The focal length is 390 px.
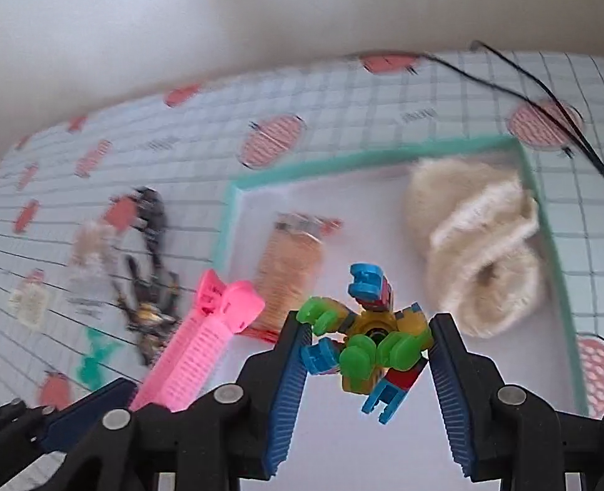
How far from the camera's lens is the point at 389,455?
0.653ft

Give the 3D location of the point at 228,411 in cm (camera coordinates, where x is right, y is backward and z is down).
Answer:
(-1.7, -7.8, 3.6)

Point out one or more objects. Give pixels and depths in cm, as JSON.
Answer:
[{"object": "tray", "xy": [359, 162], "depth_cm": 28.7}, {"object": "colourful block toy", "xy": [371, 343], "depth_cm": 10.7}]

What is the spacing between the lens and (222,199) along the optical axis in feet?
1.171

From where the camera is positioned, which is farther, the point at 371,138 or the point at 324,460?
the point at 371,138

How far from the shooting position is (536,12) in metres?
0.318

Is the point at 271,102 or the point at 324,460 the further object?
the point at 271,102

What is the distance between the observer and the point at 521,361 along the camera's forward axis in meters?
0.194

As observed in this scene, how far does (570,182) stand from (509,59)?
0.165 metres

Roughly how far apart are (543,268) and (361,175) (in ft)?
0.504

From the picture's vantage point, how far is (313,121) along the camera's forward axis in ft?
1.202

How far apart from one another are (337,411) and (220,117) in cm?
34.8

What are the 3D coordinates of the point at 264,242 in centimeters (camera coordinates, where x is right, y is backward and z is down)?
(-3.0, -30.6, -0.2)

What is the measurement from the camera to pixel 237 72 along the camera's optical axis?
0.546m

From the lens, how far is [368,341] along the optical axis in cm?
10.7

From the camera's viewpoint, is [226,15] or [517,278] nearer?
[517,278]

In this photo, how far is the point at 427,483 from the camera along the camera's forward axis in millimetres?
182

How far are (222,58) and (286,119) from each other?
23.7 centimetres
